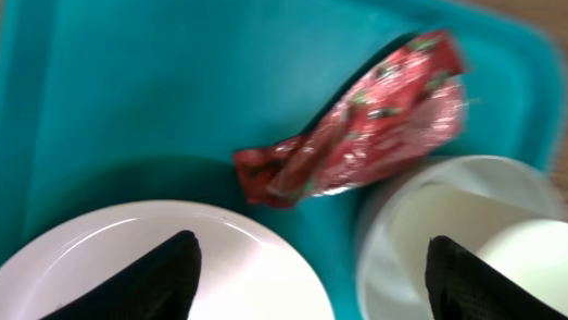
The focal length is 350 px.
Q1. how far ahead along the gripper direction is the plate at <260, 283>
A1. 7.3 centimeters

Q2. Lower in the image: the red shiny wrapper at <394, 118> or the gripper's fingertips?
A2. The gripper's fingertips

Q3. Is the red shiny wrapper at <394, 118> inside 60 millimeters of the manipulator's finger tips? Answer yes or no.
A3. No

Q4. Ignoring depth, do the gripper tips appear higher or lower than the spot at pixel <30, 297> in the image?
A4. Higher

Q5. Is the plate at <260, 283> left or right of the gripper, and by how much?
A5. Left: 3.1 centimeters

